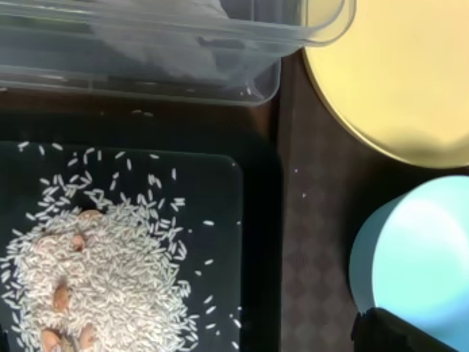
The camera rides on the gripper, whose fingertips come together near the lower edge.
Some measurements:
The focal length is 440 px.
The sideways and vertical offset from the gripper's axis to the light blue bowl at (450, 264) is 19 cm right and 11 cm down.
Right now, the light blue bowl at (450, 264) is 28 cm from the gripper tips.
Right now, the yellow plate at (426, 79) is 30 cm from the gripper tips.
